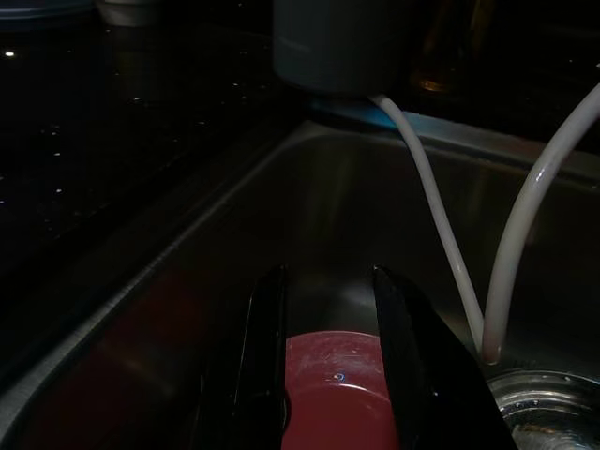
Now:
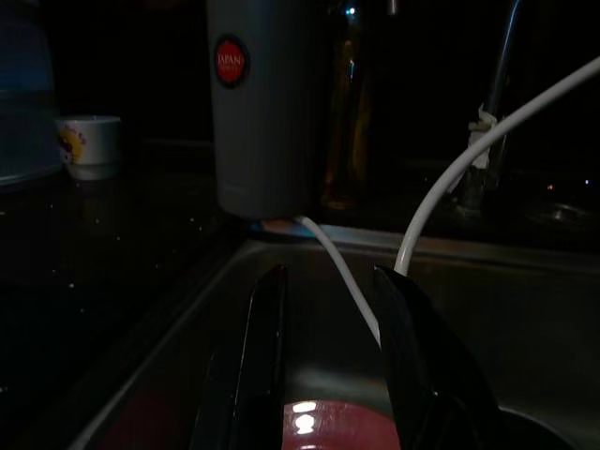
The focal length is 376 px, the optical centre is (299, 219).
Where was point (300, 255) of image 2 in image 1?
[371, 149]
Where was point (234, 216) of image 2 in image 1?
[292, 87]
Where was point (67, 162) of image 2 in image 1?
[97, 0]
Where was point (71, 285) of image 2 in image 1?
[59, 154]
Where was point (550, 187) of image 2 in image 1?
out of view
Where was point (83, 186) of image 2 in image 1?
[115, 32]
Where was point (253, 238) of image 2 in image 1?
[313, 120]
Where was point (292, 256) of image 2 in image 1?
[360, 149]
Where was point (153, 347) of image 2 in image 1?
[160, 252]
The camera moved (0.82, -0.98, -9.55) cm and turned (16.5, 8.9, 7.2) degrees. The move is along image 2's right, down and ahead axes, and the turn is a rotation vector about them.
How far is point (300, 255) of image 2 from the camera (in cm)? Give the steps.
Same point in image 1: (371, 149)
Lens distortion: small
Without the rotation = (371, 149) rotated by (-16.5, -8.9, -7.2) degrees = (309, 254)
Disparity in x = 309 − 300 = 9 px, too small to triangulate
Estimated depth ≈ 44.2 cm
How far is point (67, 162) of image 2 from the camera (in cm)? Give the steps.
Same point in image 1: (97, 0)
Lens distortion: small
Without the rotation = (97, 0) rotated by (-16.5, -8.9, -7.2) degrees = (23, 142)
Disparity in x = 23 − 67 = -44 px
Pixels from centre = 23 − 299 = -276 px
Depth = (focal length × move right − pixels from centre × move ahead) ÷ disparity = (376 × 0.82 − (-276) × (-9.55)) ÷ (-44) = (308.32 − 2635.8) ÷ (-44) = -2327.48 ÷ (-44) = 52.9 cm
